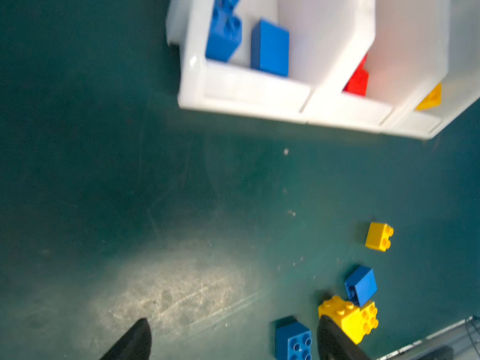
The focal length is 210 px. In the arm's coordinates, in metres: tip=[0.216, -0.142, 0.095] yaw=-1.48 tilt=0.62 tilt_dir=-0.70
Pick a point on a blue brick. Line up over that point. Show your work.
Blue brick: pixel (294, 335)
Spot straight below the gripper: (183, 262)
Offset right in the picture ≈ 0.108 m
Offset up in the picture ≈ -0.083 m
Picture right, in the arm's axes = (cos(yaw), sin(yaw)) = (cos(-1.48), sin(-1.48)) = (0.091, -0.996)
Picture up, in the arm's axes = (-sin(yaw), cos(yaw)) = (0.996, 0.091)
Move = offset right * picture right + offset up * picture up = 0.108 * (0.091, -0.996) + (-0.083) * (0.996, 0.091) = (-0.073, -0.115) m
Goal = tip + move = (0.216, -0.142) + (-0.073, -0.115) = (0.143, -0.257) m
Length of the move = sqrt((-0.073)^2 + (-0.115)^2) = 0.136 m
Lined up before moving (within 0.02 m)? 0.136 >= 0.02, so no
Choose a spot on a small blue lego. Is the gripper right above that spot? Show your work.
Small blue lego: pixel (360, 283)
Spot straight below the gripper: (183, 262)
Offset right in the picture ≈ 0.216 m
Offset up in the picture ≈ -0.054 m
Picture right, in the arm's axes = (cos(yaw), sin(yaw)) = (cos(-1.48), sin(-1.48)) = (0.091, -0.996)
Picture up, in the arm's axes = (-sin(yaw), cos(yaw)) = (0.996, 0.091)
Move = offset right * picture right + offset up * picture up = 0.216 * (0.091, -0.996) + (-0.054) * (0.996, 0.091) = (-0.034, -0.220) m
Goal = tip + move = (0.216, -0.142) + (-0.034, -0.220) = (0.182, -0.362) m
Length of the move = sqrt((-0.034)^2 + (-0.220)^2) = 0.223 m
Lined up (within 0.02 m)? 0.223 >= 0.02, so no
